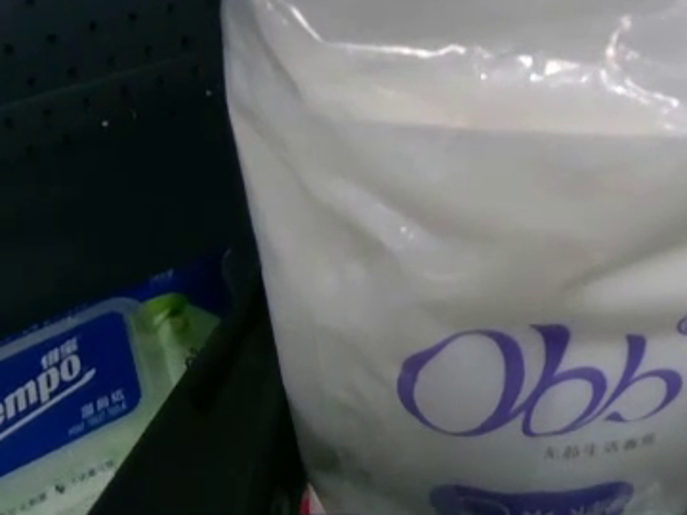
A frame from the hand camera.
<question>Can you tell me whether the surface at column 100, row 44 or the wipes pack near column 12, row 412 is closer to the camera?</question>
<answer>It's the wipes pack near column 12, row 412.</answer>
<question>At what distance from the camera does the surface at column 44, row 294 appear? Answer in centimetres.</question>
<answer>It's roughly 42.7cm from the lens.</answer>
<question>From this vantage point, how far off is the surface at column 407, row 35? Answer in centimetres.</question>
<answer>Depth: 6.4cm.</answer>
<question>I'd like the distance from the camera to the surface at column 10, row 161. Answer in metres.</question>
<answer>Close to 0.478m.</answer>
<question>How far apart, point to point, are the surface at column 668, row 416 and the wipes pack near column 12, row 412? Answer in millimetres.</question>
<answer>Just about 301mm.</answer>
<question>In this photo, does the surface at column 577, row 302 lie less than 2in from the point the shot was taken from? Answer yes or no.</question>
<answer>no</answer>
